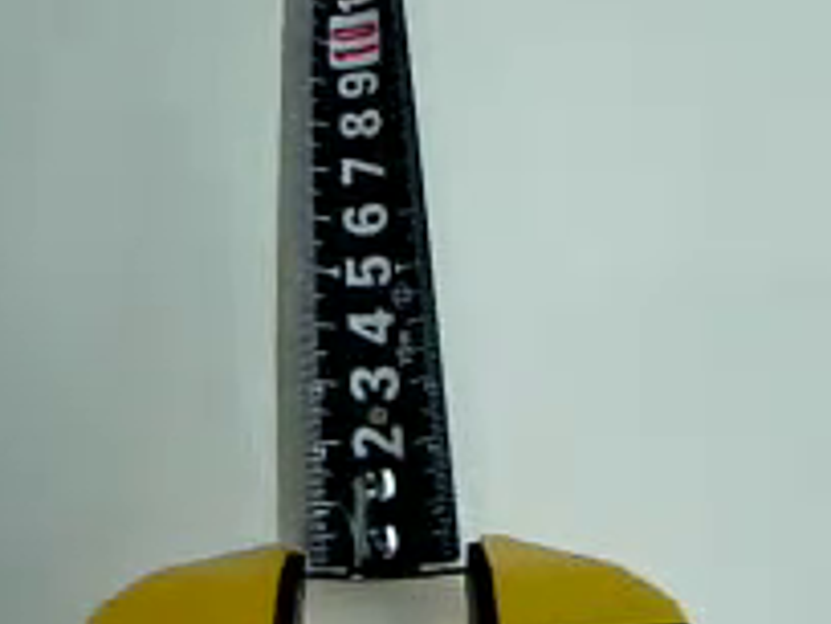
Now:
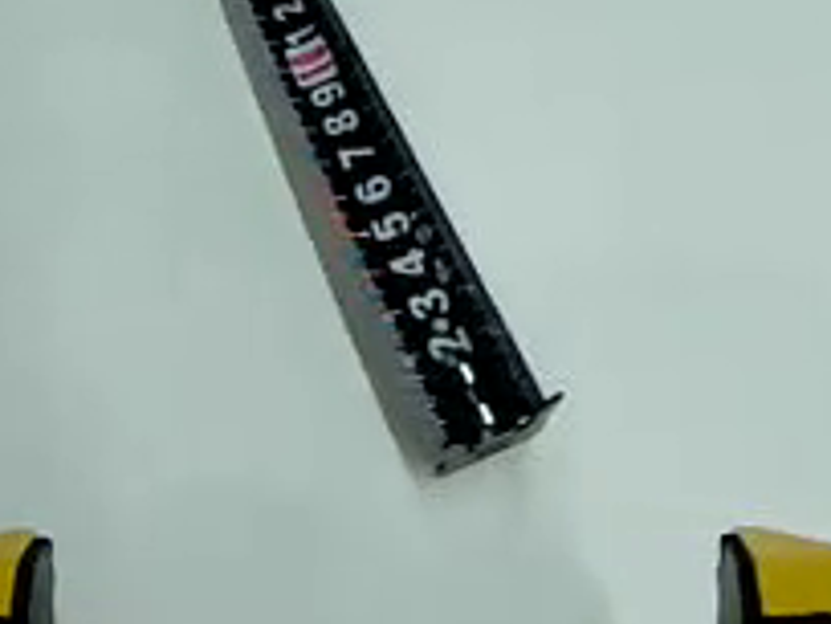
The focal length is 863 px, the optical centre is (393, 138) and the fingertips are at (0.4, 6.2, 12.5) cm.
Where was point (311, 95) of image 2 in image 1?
[339, 80]
